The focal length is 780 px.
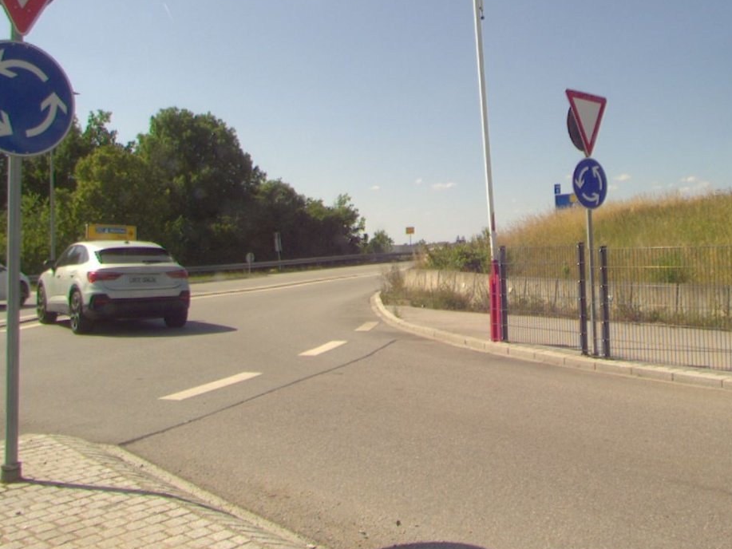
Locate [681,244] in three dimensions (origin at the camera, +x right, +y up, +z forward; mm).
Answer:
(7166, 643, 17104)

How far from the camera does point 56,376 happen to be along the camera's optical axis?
9097mm

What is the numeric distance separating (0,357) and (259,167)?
62.1 metres

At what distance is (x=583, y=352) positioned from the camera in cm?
1008

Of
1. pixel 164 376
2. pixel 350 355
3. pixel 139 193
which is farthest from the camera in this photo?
pixel 139 193

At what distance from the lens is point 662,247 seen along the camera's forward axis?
19029 mm

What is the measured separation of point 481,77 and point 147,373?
574 cm

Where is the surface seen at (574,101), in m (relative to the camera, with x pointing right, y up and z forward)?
(2.41, 1.92, 8.75)

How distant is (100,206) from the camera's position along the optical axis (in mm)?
51073

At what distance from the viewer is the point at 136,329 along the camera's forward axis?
1437 centimetres

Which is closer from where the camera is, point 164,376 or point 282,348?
point 164,376

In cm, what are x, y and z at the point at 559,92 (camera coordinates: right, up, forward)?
(223, 203, 876)

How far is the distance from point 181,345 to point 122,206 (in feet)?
137

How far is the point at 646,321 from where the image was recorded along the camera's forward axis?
44.7ft

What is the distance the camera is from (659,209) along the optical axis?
24359 millimetres

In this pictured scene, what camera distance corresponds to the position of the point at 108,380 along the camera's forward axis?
8896mm

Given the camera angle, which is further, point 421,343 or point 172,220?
point 172,220

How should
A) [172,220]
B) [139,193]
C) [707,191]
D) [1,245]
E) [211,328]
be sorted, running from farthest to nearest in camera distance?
[172,220] → [139,193] → [1,245] → [707,191] → [211,328]

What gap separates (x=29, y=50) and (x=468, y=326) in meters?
9.92

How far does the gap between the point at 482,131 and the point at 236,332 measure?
5.45 m

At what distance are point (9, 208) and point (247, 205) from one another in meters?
18.0

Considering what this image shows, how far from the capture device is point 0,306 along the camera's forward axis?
21.6 m

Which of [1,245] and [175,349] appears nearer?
[175,349]
